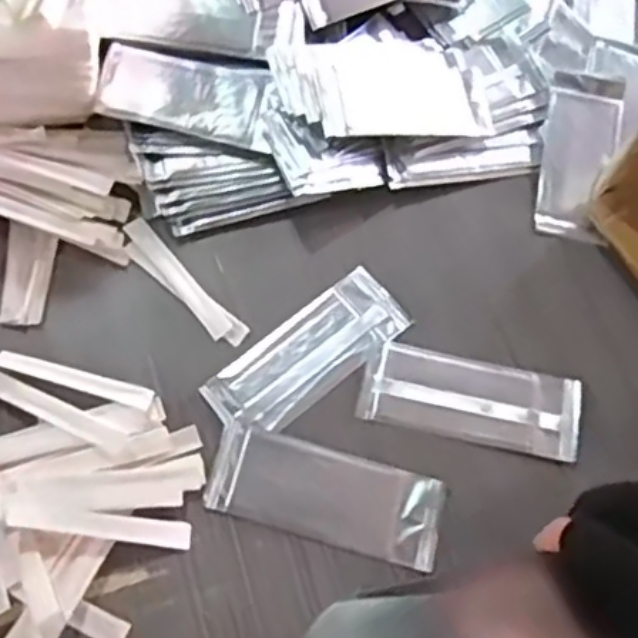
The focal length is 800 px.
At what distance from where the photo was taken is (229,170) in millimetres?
484

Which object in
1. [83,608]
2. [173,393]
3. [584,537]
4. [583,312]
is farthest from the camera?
[583,312]

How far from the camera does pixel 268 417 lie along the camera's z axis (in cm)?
44.4

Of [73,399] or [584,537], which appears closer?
[584,537]

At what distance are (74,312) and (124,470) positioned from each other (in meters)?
0.10

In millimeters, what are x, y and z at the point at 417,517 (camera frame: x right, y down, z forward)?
(53, 106, 433)

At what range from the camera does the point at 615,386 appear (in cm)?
47.5

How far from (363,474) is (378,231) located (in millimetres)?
151

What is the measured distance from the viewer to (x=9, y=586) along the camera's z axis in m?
0.39

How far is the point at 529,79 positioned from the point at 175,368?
30.8cm

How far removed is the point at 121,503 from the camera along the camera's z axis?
41.1cm

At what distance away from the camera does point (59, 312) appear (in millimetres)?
457

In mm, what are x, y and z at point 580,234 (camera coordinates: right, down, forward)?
(166, -54, 510)

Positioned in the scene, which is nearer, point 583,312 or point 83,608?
point 83,608

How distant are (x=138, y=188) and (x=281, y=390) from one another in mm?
153

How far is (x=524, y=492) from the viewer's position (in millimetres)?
443

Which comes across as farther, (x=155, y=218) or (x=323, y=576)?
(x=155, y=218)

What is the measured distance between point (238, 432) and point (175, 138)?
0.602 feet

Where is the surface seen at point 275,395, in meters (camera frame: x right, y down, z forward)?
(-0.025, 0.043, 0.449)

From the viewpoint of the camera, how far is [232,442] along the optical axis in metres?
0.44

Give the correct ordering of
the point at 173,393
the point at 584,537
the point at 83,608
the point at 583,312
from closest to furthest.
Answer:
the point at 584,537, the point at 83,608, the point at 173,393, the point at 583,312

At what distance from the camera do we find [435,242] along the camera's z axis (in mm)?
499

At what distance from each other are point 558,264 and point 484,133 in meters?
0.10
